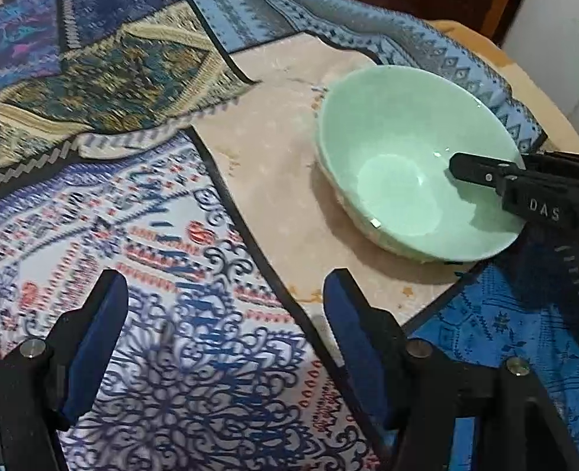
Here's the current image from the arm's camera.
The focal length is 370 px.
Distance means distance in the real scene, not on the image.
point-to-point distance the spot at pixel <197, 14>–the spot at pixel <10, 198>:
282 millimetres.
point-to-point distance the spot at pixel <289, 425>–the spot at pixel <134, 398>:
75 millimetres.
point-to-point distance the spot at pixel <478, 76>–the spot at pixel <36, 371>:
333 millimetres.
